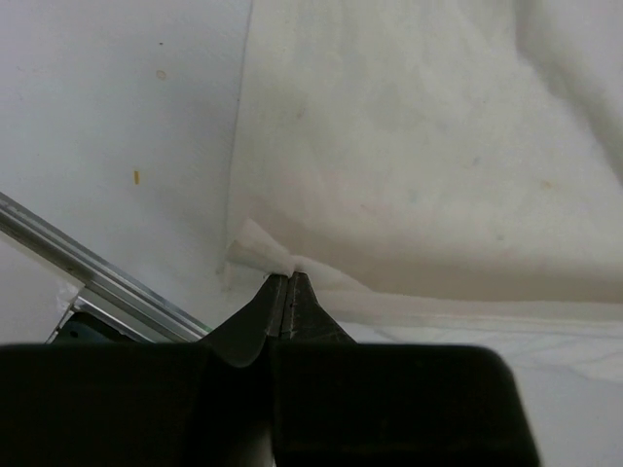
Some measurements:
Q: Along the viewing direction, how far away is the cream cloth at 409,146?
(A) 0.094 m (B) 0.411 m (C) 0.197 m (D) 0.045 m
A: (C) 0.197 m
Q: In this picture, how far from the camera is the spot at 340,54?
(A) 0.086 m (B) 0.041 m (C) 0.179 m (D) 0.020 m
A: (C) 0.179 m
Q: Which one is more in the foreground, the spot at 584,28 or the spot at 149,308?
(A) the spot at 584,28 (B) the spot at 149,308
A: (A) the spot at 584,28
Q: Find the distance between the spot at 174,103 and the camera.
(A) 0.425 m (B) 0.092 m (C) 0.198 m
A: (C) 0.198 m
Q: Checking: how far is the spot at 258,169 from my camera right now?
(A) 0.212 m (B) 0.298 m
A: (A) 0.212 m
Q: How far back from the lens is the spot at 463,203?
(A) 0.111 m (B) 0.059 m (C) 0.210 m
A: (C) 0.210 m
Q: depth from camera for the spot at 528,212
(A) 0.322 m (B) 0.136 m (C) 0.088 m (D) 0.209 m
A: (D) 0.209 m
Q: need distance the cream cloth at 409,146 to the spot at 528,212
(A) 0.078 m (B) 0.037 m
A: (A) 0.078 m
